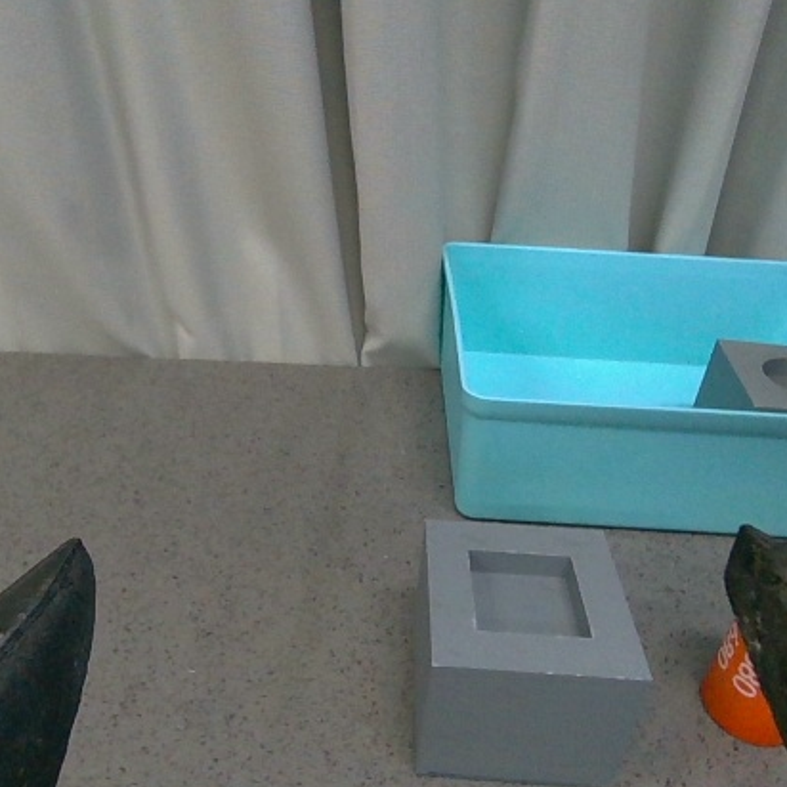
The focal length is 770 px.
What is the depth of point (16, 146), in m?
0.577
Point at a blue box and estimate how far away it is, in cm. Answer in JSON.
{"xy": [575, 350], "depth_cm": 67.2}
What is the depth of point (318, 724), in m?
0.377
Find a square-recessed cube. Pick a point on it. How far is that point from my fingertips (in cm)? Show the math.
Where the fingertips would meet: pixel (408, 557), depth ~ 10.2 cm
Square-recessed cube: pixel (533, 675), depth ~ 31.2 cm
Ahead = object depth - fingertip depth = 31.2 - 10.2 = 21.0 cm
Right of the fingertips ~ 7.3 cm
Down from the fingertips ~ 8.7 cm
Straight-line distance = sqrt(ahead**2 + right**2 + down**2) = sqrt(21.0**2 + 7.3**2 + 8.7**2) = 23.9 cm
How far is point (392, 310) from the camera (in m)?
0.630
